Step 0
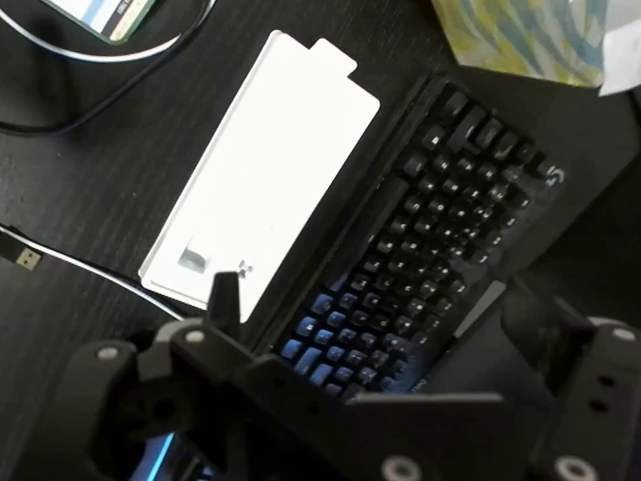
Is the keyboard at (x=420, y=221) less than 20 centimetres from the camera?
no
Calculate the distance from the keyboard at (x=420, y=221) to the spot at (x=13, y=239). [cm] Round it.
approximately 30 centimetres
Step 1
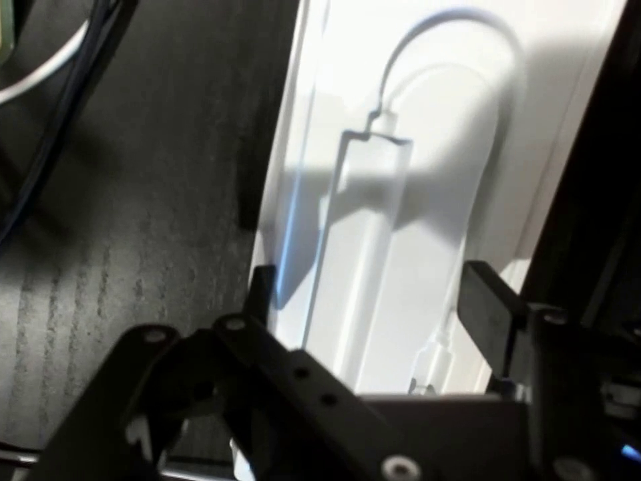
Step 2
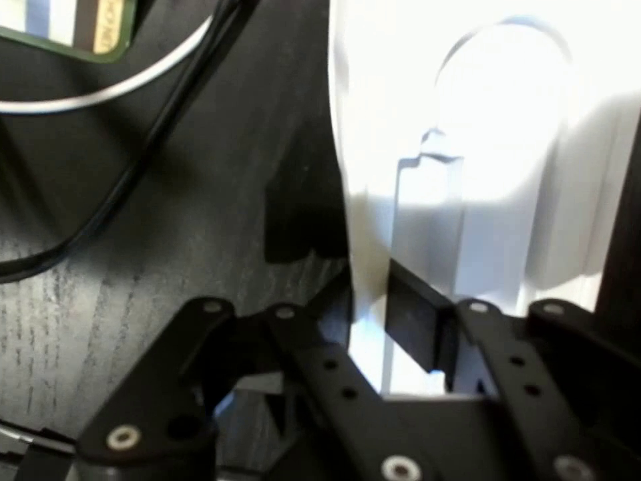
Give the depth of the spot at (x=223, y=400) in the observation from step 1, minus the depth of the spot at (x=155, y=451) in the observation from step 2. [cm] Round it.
4 centimetres
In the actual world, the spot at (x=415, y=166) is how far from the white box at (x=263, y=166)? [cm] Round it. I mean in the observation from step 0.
approximately 12 centimetres
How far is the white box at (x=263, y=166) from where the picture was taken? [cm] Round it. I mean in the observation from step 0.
approximately 37 centimetres
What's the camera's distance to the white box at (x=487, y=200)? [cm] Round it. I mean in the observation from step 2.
approximately 17 centimetres
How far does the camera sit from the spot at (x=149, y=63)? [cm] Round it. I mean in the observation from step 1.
approximately 15 centimetres
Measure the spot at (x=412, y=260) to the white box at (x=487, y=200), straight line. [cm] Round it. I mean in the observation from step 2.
approximately 3 centimetres
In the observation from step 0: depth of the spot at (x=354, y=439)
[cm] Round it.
approximately 8 centimetres
